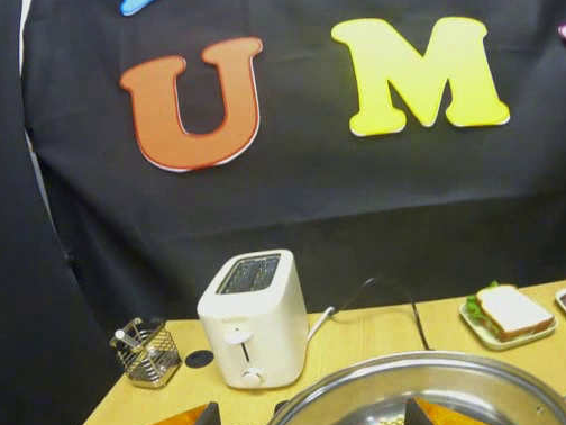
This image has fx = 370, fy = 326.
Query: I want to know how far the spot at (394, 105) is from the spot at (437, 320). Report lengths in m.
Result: The distance separating the spot at (394, 105) and the spot at (437, 320) is roughly 0.462m.
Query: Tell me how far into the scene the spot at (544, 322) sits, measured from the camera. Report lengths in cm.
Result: The distance from the camera to the spot at (544, 322) is 40.9cm.
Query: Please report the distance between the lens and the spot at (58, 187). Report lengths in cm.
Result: From the lens, the spot at (58, 187) is about 68.8cm away.
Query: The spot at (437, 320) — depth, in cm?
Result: Relative to the camera, the spot at (437, 320) sits at a depth of 54.0cm.
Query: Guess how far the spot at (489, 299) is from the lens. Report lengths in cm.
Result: Along the camera's viewing axis, the spot at (489, 299) is 49.7cm out.
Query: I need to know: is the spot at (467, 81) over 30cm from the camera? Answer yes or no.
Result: yes
